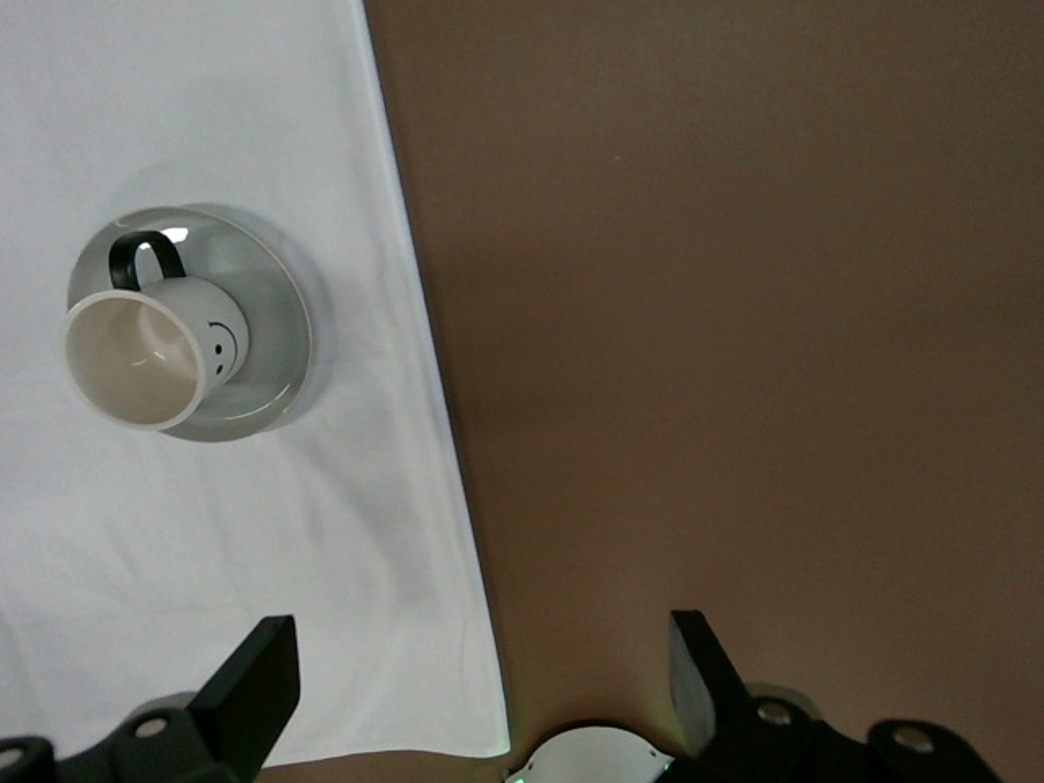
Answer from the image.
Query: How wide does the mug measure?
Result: 112 millimetres
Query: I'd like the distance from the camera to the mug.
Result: 492 millimetres
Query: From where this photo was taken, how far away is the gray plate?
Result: 462 millimetres
